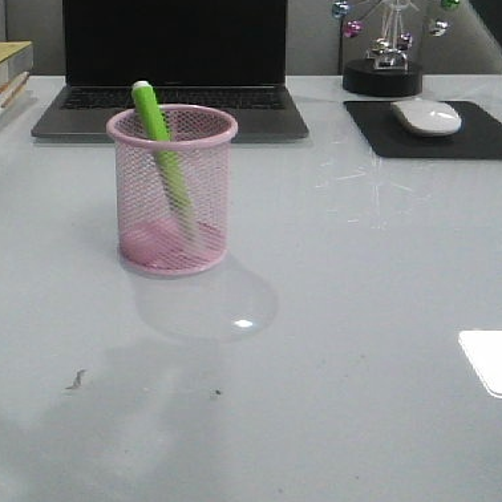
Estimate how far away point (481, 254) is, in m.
0.483
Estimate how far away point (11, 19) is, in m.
1.263
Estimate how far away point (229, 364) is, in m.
0.370
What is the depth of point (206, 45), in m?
0.881
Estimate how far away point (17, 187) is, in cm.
60.6
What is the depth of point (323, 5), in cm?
113.7
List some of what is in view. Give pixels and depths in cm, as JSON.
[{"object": "green highlighter pen", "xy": [152, 112], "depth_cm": 46.8}, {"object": "pink mesh pen holder", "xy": [173, 161], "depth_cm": 41.9}, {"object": "black mouse pad", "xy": [388, 129], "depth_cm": 73.8}, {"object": "grey open laptop", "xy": [197, 15], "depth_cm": 87.2}, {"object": "white computer mouse", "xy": [425, 117], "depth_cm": 70.6}, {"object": "ferris wheel desk toy", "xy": [375, 17], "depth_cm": 112.0}]
